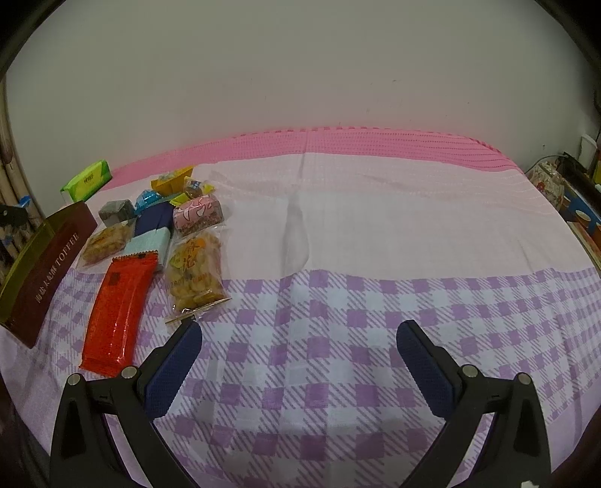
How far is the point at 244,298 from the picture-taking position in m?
0.156

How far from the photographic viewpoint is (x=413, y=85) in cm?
35.0

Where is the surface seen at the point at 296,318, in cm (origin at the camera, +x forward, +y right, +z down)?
(14.2, -0.2, 4.1)

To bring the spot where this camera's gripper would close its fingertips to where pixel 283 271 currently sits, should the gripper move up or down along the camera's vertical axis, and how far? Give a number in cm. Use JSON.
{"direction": "up", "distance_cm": 2.3}

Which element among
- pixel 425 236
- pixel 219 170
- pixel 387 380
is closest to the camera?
pixel 387 380

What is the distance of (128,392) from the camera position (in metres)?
0.048

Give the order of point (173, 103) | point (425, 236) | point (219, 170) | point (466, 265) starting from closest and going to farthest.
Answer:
1. point (466, 265)
2. point (425, 236)
3. point (219, 170)
4. point (173, 103)

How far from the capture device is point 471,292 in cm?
14.1

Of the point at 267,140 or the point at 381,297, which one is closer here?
the point at 381,297

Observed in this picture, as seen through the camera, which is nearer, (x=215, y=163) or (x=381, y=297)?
(x=381, y=297)

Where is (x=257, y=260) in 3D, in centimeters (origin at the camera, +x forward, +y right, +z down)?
(18.1, -3.3, 0.6)

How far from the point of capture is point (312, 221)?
0.212 metres

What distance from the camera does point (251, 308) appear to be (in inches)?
5.89

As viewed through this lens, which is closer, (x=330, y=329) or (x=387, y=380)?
(x=387, y=380)

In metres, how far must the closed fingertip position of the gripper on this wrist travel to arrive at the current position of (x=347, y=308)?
0.033

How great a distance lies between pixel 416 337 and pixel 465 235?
165mm

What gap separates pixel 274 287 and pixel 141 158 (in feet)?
1.925

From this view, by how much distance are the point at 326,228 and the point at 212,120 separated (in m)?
0.419

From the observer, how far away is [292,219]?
0.217 metres

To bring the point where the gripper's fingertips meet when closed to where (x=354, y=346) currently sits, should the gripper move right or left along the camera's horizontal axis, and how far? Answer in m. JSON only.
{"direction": "right", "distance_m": 0.030}

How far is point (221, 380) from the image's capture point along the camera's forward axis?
11.4cm

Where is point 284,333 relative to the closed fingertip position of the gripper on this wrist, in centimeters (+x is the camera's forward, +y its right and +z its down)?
(0.6, -1.0, 1.2)

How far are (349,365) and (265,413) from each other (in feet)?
0.174

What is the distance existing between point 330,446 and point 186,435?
0.078 m

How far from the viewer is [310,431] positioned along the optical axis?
9.2 cm

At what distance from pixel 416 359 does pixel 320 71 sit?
0.495 metres

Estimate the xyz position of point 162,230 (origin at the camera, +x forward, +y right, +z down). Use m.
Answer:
(0.198, -0.134, -0.022)
